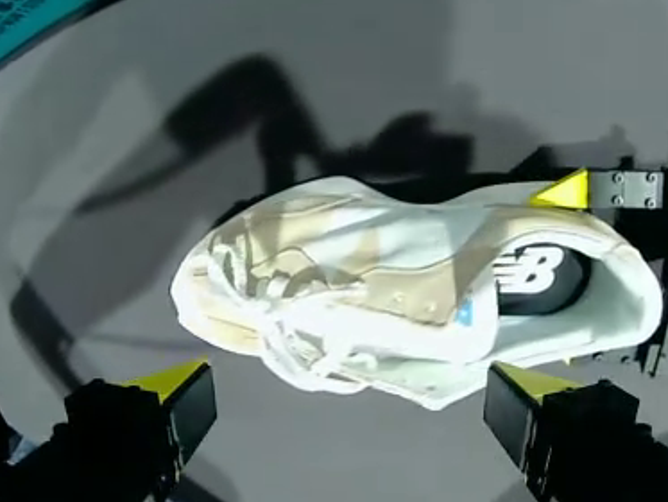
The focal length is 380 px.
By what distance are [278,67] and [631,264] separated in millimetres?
239

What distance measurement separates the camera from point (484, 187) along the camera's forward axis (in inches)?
8.99

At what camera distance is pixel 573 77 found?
0.197 metres

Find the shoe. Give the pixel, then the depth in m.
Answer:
(400, 296), 0.162 m

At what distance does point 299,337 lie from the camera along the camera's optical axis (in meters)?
0.185

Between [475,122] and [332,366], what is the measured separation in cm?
17.1

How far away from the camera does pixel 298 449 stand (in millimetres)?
334

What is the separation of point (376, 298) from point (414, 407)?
0.580ft

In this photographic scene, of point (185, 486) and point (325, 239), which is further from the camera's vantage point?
point (185, 486)

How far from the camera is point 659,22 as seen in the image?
16.3 cm

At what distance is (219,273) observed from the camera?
0.200m

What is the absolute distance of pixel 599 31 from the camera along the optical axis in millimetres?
181

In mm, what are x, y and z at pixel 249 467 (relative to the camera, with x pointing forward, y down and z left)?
(358, 234, 96)

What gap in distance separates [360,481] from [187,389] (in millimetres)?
328

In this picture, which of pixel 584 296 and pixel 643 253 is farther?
pixel 643 253

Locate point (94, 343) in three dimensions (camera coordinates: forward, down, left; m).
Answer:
(0.350, 0.104, 0.267)

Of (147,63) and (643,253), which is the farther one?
(147,63)

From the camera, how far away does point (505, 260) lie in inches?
8.02
